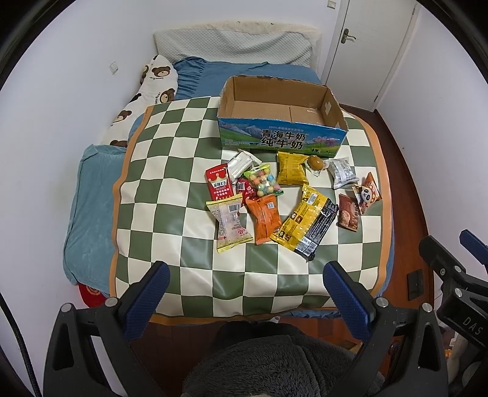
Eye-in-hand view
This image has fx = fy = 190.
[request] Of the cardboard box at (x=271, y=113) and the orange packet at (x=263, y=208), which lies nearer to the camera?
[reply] The orange packet.
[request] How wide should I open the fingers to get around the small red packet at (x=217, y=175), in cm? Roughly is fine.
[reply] 5 cm.
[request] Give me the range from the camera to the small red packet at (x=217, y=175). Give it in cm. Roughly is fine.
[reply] 44 cm.
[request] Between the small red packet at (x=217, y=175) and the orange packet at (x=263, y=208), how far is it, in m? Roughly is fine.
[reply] 0.13 m.
